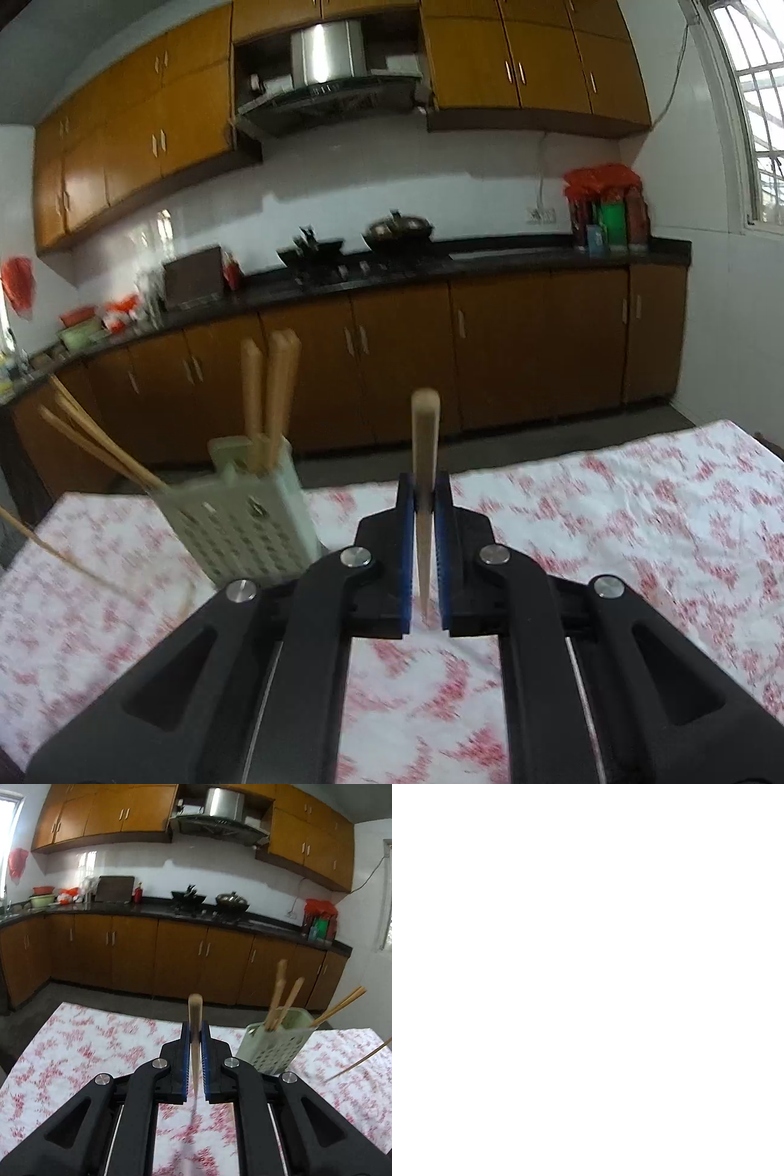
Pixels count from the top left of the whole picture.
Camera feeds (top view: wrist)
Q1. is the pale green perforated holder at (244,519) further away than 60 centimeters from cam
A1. nope

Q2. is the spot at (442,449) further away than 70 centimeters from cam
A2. yep

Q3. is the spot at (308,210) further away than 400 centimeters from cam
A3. nope

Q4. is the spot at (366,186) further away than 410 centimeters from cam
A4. nope

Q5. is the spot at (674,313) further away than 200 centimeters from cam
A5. nope

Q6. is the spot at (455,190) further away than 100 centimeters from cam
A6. yep

